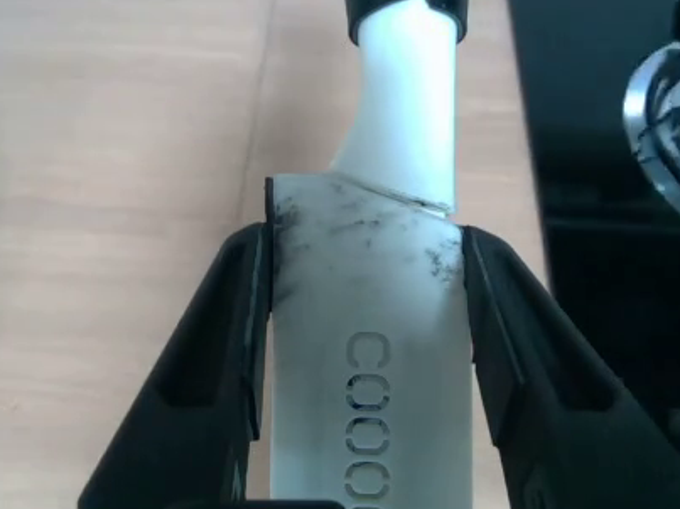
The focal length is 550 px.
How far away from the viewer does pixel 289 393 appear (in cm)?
12.1

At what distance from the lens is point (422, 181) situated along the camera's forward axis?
0.13 meters

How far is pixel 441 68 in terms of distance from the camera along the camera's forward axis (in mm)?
137

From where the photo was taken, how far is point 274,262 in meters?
0.13

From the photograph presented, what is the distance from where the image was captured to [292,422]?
120 millimetres

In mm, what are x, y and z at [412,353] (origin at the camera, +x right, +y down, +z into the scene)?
(16, 22, 122)

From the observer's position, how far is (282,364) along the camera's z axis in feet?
0.40

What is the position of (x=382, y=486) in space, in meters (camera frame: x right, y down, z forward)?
(0.009, 0.050, 0.118)

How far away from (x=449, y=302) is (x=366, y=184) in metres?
0.03

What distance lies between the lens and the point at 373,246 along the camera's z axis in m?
0.13

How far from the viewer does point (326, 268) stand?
0.12 metres

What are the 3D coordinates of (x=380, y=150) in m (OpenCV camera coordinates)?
(0.010, -0.025, 0.132)

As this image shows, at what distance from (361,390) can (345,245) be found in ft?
0.11

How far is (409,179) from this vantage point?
0.13 m
